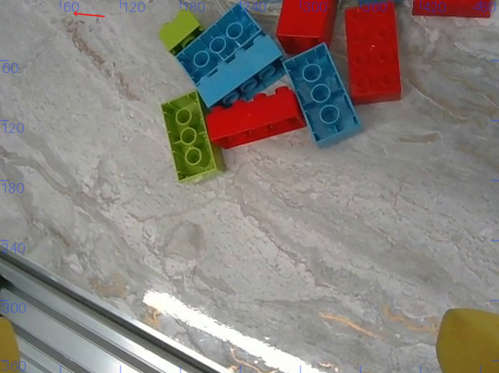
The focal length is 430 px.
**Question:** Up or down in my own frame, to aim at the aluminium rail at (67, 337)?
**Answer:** down

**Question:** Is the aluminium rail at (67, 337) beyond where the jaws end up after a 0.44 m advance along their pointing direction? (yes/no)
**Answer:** no

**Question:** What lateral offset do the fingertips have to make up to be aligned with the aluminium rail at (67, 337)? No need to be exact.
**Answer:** left: 0.13 m

